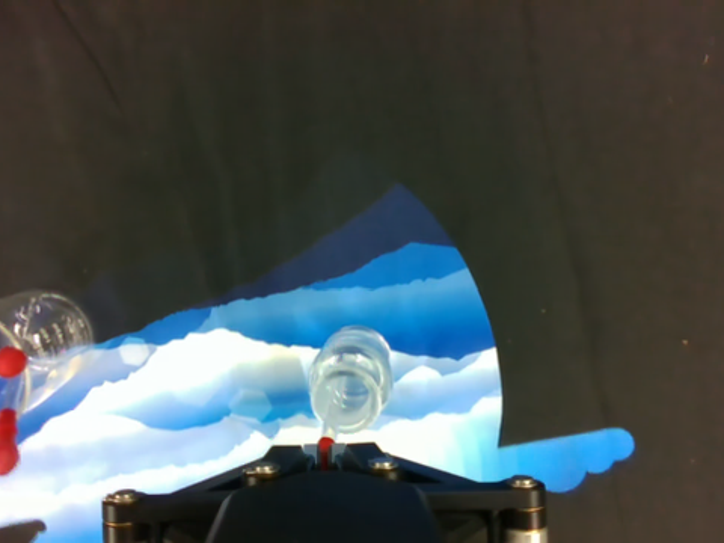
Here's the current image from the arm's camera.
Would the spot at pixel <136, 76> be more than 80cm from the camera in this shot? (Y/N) N
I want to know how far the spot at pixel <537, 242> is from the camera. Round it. 40cm
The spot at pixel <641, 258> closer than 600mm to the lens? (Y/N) Y
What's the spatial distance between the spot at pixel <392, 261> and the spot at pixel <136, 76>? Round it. 19cm
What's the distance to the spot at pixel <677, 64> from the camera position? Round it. 38cm
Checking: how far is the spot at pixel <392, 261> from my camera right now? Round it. 41cm
